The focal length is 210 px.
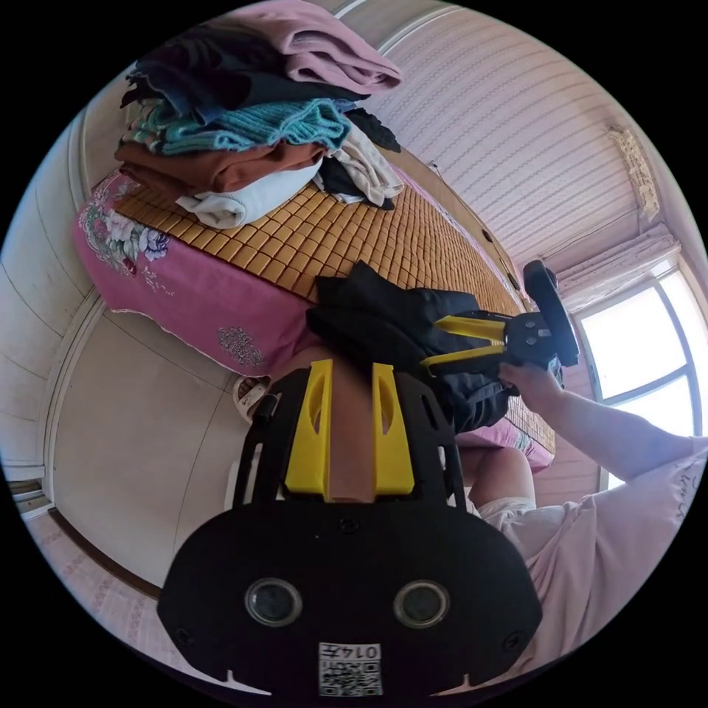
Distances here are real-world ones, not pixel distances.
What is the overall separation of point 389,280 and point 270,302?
10.05 inches

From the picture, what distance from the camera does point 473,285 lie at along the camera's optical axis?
28.99 inches

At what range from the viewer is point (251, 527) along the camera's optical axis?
4.2 cm

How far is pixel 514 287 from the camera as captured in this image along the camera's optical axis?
134.3cm

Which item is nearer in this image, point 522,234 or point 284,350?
point 284,350

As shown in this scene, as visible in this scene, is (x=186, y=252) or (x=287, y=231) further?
(x=287, y=231)

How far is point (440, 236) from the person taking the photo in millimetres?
700

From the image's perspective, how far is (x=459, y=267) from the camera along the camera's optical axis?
0.701 m

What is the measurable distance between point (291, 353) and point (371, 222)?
39.1 centimetres

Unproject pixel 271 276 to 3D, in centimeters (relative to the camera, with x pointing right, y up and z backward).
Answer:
(-12.9, 12.8, -28.1)

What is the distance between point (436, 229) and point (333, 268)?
623 mm

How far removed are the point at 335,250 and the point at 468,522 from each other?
1.372ft

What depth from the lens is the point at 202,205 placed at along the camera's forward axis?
7.29 inches

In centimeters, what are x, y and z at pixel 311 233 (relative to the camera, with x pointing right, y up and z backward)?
(-8.8, 24.3, -34.6)

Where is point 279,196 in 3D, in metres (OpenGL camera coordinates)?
(-0.134, 0.283, -0.275)

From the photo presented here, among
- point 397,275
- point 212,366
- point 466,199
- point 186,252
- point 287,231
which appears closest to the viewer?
point 186,252

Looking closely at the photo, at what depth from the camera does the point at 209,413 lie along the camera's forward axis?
620mm

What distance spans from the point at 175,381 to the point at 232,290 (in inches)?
23.31

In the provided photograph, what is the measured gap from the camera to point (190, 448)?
0.545 meters

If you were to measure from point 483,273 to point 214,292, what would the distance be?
3.667 ft

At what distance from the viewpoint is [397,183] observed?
472mm

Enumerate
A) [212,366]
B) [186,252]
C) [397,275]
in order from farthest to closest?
[212,366], [397,275], [186,252]

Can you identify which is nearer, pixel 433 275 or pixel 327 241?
pixel 327 241
